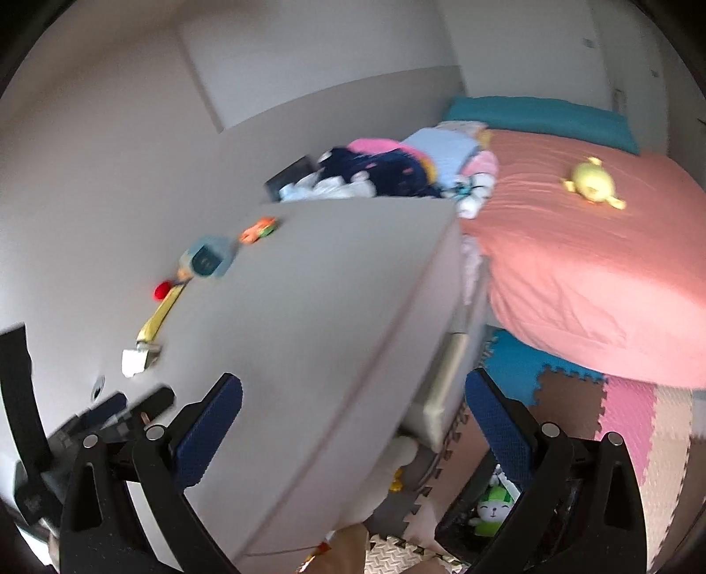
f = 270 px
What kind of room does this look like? A bedroom.
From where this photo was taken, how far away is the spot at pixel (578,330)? roughly 60.7cm
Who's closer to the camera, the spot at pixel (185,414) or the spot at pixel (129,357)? the spot at pixel (185,414)
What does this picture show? A robot gripper is in front of a pale surface with a few small items and a pile of clothes on it, beside a bed with pink bedding, a teal pillow and a yellow toy, above a floor of colourful foam mats.
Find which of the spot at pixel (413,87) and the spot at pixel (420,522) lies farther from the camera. the spot at pixel (413,87)
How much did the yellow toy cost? The photo can't tell us that.
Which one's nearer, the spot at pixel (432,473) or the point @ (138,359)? the point @ (138,359)
